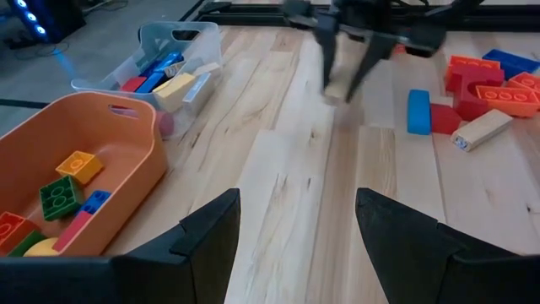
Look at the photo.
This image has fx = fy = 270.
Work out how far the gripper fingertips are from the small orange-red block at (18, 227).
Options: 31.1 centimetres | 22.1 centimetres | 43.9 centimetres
31.1 centimetres
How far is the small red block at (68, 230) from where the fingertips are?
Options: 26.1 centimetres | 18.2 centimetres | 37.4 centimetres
26.1 centimetres
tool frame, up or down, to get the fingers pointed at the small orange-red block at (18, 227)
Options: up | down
down
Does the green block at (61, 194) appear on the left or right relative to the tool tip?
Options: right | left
left
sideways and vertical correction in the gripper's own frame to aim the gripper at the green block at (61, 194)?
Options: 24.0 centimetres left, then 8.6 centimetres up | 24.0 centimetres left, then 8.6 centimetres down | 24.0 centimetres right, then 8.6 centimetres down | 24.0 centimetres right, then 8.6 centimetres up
24.0 centimetres left, then 8.6 centimetres down
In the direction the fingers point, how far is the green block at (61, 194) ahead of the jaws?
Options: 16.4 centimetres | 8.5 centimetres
16.4 centimetres
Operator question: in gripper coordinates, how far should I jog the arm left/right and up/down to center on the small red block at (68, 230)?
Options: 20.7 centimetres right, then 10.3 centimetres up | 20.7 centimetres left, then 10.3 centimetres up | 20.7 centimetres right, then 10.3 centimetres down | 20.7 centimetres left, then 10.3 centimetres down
20.7 centimetres left, then 10.3 centimetres down
